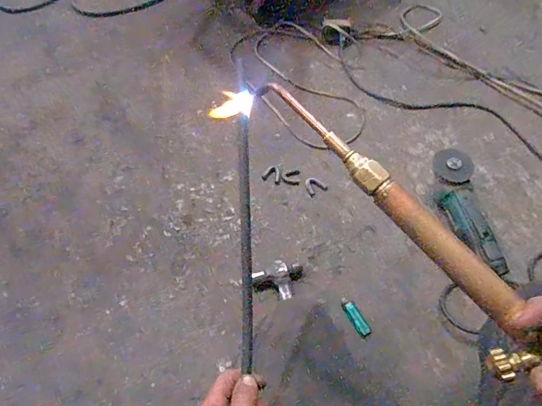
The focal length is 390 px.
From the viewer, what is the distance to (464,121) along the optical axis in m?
1.025

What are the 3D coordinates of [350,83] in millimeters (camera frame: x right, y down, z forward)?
(231, -346, 1129)

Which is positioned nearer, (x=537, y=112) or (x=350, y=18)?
(x=537, y=112)

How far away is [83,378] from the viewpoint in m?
0.775

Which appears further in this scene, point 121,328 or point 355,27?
point 355,27

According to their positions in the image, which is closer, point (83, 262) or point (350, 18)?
point (83, 262)

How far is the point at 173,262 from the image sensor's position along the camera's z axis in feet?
2.896

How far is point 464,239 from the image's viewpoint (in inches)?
33.13

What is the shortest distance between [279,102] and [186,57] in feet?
1.130

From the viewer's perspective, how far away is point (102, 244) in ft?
2.995

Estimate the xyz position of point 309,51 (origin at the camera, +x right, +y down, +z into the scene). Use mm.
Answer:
(115, -459, 1181)

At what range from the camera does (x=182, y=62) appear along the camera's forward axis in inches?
46.30

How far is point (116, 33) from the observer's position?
4.210ft

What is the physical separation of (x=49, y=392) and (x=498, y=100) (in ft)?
4.115

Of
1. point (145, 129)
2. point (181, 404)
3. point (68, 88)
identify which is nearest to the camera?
point (181, 404)

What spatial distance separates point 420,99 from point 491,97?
17.7cm

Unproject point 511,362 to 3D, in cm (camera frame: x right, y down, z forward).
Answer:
(18.5, 12.3, 30.1)

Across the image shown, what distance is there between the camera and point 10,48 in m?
1.309

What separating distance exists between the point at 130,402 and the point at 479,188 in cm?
90.4

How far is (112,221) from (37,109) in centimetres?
48.6

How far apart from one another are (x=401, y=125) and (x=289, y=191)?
0.348 meters

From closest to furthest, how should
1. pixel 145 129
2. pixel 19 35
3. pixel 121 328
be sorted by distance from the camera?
pixel 121 328 < pixel 145 129 < pixel 19 35

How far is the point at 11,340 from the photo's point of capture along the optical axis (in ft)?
2.678
